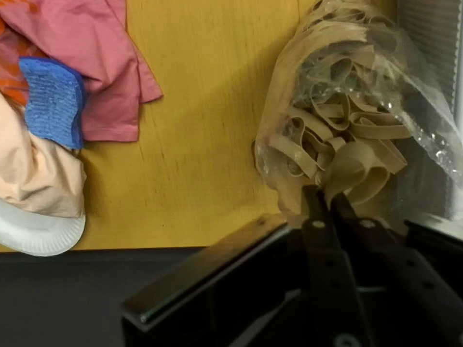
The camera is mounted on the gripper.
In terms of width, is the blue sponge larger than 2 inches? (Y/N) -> Y.
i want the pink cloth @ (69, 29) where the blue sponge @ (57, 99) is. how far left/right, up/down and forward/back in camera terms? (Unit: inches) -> Left 0.6 inches, down 3.1 inches and forward 0.0 inches.
